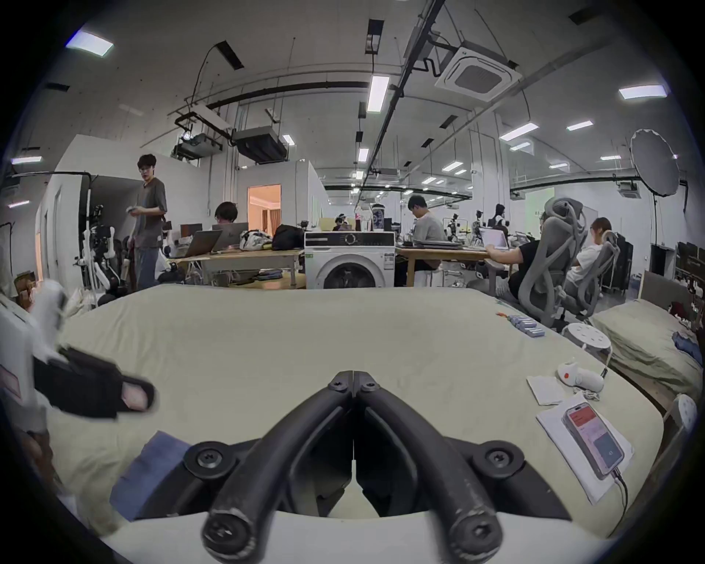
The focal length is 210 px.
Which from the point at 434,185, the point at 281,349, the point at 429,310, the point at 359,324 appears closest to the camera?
the point at 281,349

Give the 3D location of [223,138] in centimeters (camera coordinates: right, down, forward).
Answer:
(-372.6, -415.3, 432.8)

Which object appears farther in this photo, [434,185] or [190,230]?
[434,185]

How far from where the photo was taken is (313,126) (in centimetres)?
629.7

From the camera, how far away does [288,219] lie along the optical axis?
5.917m

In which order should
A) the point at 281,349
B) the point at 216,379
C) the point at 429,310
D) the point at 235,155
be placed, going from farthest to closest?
1. the point at 235,155
2. the point at 429,310
3. the point at 281,349
4. the point at 216,379

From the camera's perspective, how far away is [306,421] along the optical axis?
2.62 inches

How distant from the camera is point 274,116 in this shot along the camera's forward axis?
5.210 metres

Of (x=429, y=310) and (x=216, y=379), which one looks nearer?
(x=216, y=379)

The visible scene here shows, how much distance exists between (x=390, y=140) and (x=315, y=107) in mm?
3627

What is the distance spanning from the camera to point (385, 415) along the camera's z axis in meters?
0.072

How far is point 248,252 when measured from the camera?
49.25 inches

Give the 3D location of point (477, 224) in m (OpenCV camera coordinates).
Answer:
(3.133, -1.459, 4.516)

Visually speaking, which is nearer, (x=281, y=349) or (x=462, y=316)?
(x=281, y=349)

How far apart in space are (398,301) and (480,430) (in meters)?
0.635

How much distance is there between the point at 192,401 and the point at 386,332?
492 mm

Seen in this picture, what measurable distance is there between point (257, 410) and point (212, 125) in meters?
5.676

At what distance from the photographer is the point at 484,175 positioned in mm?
4998

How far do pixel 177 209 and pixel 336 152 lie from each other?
20.918ft

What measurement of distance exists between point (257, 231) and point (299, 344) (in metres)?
1.122

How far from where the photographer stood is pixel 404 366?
15.88 inches

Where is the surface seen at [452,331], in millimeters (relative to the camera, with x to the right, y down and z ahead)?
(293, 143, 554)

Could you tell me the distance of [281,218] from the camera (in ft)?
19.305
